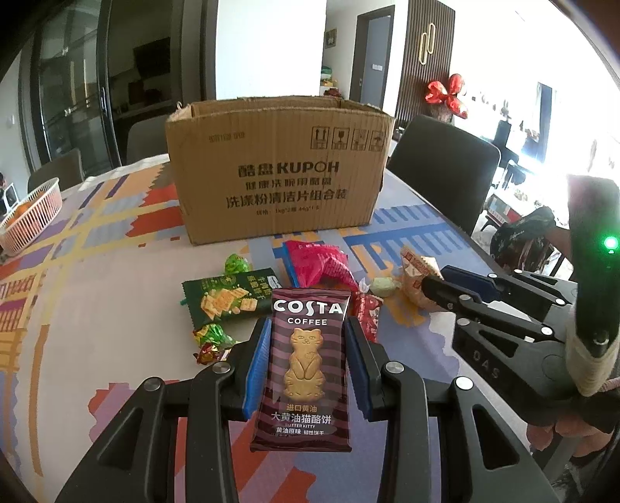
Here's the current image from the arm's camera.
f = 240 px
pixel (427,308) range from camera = 19.5 centimetres
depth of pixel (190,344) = 17.5 centimetres
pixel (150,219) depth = 30.1 centimetres
